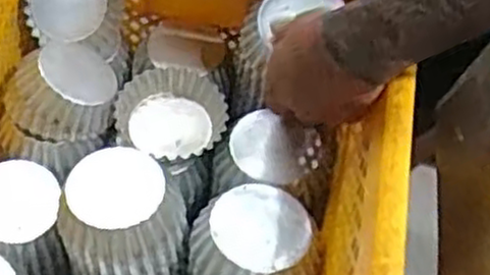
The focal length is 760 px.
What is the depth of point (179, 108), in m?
0.689
